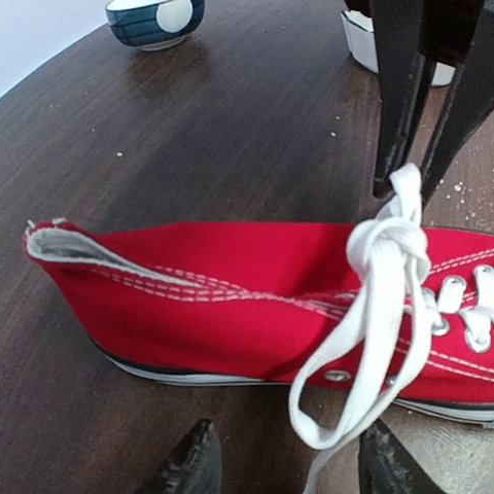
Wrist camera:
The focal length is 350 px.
Prompt: Relative to the shoe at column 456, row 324, is steering to the left a move toward or away from it?
A: away from
B: toward
Response: A

Prompt: If the robot's rightward approach in the camera view was meant to end in line with the shoe, which error did it make, stopped short or overshot?
A: overshot
B: stopped short
Response: B

Prompt: Which way, right or left, should you tell someone standing in front of the camera and facing it to turn so the dark blue bowl at column 147, row 25 is straight ahead?
A: left
B: right
Response: B

Prompt: Nudging the dark blue bowl at column 147, row 25 so it sits further from the image's vertical centre line means moving it which way, right or left?
A: right
B: left
Response: B

